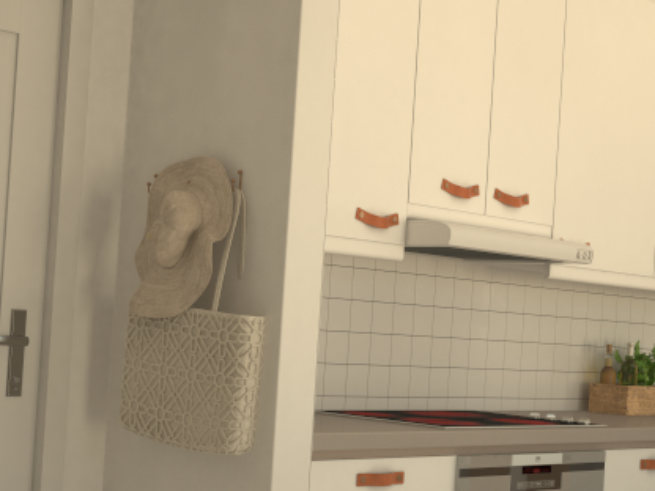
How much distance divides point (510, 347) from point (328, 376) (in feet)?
2.91

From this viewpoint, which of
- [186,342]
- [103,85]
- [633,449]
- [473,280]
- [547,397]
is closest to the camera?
[186,342]

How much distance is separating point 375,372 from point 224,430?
1196 millimetres

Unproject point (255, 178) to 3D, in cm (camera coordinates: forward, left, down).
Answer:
(319, 16, -15)

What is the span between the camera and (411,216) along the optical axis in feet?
12.6

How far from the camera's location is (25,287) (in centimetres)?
337

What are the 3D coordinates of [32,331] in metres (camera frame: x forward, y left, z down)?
(3.38, 0.72, 0.21)

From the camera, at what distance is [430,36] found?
3886 millimetres

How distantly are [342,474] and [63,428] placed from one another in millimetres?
694

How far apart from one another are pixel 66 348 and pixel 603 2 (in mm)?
2136

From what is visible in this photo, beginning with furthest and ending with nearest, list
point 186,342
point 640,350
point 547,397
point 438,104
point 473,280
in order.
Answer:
point 640,350, point 547,397, point 473,280, point 438,104, point 186,342

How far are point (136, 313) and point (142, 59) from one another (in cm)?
68

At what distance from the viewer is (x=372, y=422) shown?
12.1 ft

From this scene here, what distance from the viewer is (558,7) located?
14.2ft

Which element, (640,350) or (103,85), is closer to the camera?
(103,85)

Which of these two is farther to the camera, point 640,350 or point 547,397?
point 640,350

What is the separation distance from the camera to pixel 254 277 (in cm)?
317

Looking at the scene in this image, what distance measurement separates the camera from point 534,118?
167 inches

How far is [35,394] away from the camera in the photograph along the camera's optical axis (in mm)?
3386

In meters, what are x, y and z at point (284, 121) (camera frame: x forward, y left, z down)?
(3.14, 0.10, -0.28)

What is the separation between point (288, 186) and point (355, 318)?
112 cm

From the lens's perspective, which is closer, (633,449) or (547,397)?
(633,449)

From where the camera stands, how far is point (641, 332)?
17.4ft
